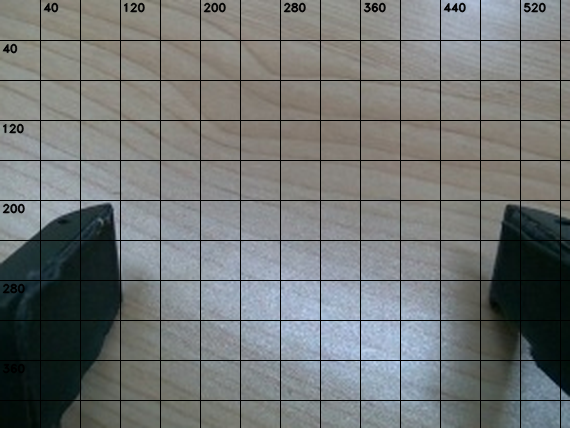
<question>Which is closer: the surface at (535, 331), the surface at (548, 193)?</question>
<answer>the surface at (535, 331)</answer>
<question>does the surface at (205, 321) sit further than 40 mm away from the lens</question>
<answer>yes</answer>
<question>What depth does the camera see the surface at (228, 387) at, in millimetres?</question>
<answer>95 mm</answer>
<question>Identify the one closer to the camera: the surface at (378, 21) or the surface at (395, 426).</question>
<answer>the surface at (395, 426)</answer>
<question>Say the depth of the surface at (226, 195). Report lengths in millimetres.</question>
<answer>115 mm</answer>
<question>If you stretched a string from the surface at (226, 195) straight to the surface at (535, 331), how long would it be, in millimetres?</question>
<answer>73 mm</answer>
